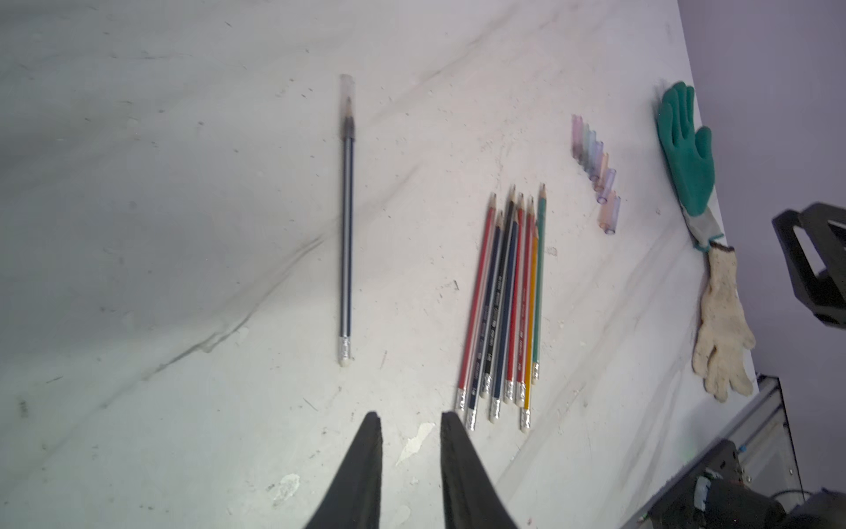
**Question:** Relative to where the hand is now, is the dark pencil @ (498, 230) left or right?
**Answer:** The dark pencil @ (498, 230)? right.

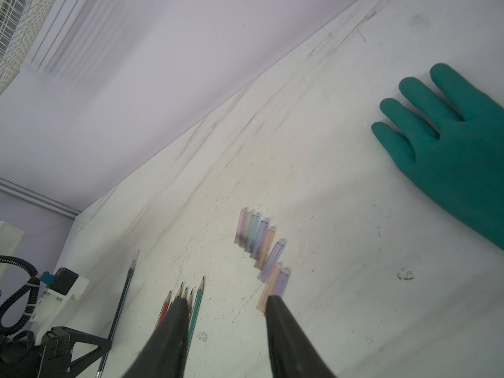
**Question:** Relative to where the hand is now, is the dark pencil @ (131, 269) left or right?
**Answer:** The dark pencil @ (131, 269)? left.

